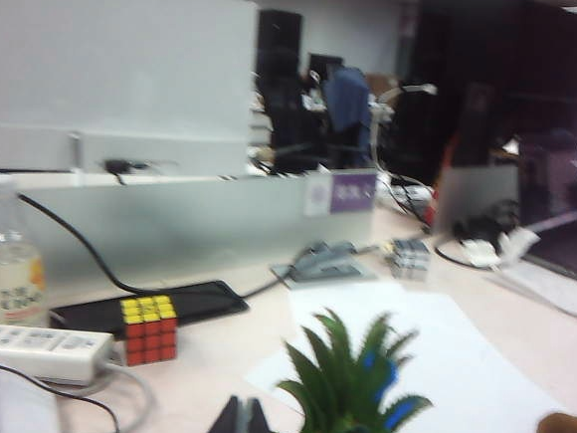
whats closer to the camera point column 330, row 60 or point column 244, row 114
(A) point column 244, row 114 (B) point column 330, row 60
A
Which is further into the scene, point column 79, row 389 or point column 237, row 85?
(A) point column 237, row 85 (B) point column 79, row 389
A
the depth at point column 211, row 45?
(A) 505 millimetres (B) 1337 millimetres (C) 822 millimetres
C
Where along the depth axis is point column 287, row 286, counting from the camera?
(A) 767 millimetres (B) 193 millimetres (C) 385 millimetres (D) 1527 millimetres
A
